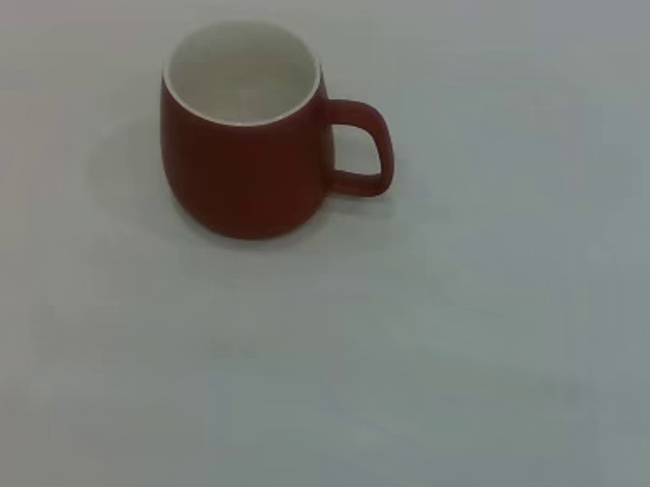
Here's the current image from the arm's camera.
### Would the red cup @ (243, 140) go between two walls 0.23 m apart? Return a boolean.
true

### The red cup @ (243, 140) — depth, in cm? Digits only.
51.4

